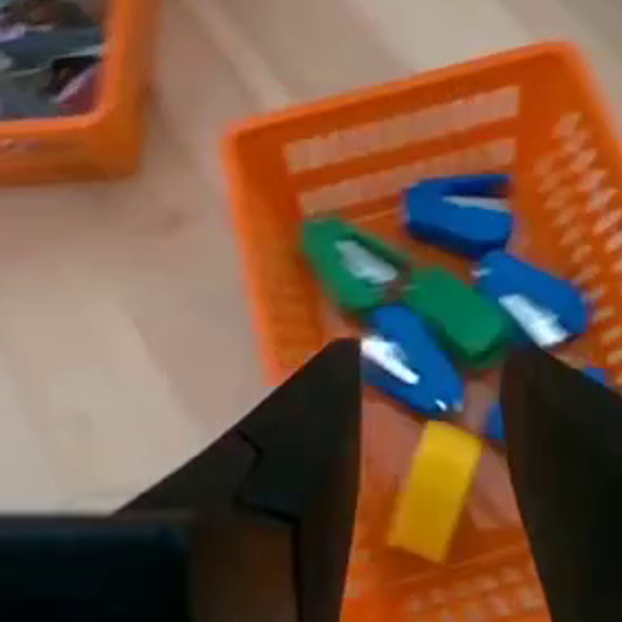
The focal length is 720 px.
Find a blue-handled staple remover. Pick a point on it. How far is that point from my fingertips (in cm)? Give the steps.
Where the fingertips would meet: at (440, 375), depth: about 10.9 cm
Blue-handled staple remover: at (455, 206), depth: about 23.9 cm
Forward = object depth - fingertip depth = 23.9 - 10.9 = 13.0 cm
Right of the fingertips: about 1.8 cm
Down from the fingertips: about -3.4 cm
Total distance = sqrt(forward^2 + right^2 + down^2) = sqrt(13.0^2 + 1.8^2 + (-3.4)^2) = 13.6 cm
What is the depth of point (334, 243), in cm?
23.6
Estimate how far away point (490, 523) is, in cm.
21.6
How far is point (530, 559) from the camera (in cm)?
21.1
